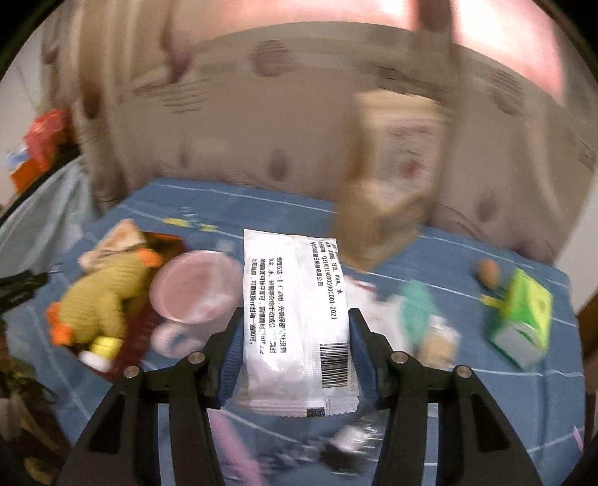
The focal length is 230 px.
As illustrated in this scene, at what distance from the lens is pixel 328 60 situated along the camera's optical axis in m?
0.272

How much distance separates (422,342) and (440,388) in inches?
7.25

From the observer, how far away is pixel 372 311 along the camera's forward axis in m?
0.258

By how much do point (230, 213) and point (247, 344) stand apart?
1.233 ft

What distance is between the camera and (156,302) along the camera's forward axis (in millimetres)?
200

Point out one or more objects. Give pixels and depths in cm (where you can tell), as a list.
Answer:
- green carton [523,322]
- white printed packet [299,318]: 10.4 cm
- duck [108,292]: 23.3 cm
- brown bag [378,228]: 28.0 cm

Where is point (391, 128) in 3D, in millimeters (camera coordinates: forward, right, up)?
(212, 104, 138)

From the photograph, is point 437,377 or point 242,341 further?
point 242,341

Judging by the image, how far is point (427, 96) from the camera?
25.2 centimetres

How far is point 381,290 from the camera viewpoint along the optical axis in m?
0.302

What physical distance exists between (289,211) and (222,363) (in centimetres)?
38.3

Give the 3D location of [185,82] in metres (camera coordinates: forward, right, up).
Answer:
(0.355, -0.244, 0.374)

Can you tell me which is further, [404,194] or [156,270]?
[156,270]

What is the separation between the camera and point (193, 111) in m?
0.410

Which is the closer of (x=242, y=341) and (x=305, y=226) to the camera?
(x=242, y=341)

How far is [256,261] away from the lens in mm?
125

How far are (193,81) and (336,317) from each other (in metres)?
0.525

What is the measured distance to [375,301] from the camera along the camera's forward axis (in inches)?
10.51
